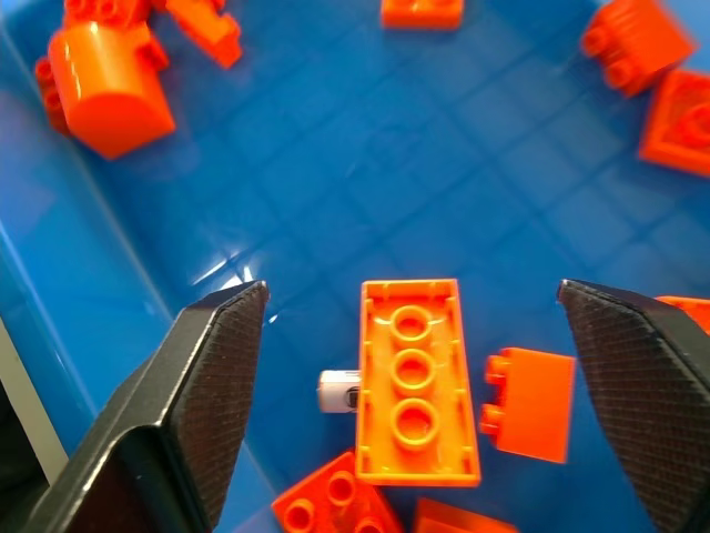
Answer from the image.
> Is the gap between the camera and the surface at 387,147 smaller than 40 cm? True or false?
True
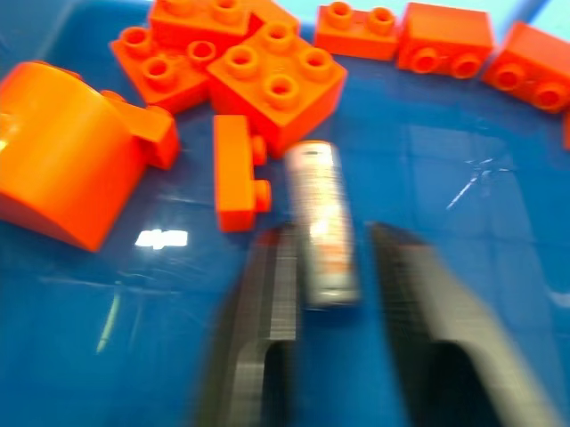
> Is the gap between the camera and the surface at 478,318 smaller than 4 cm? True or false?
False
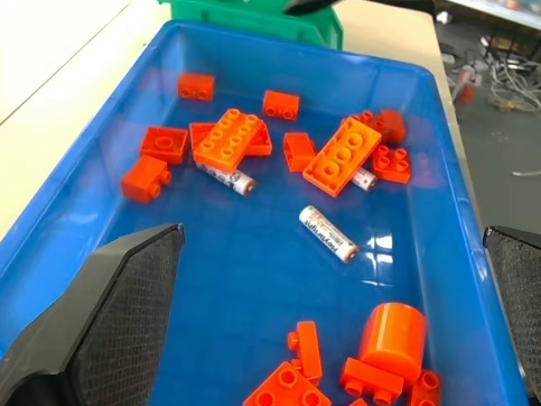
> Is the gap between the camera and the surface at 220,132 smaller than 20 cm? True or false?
False
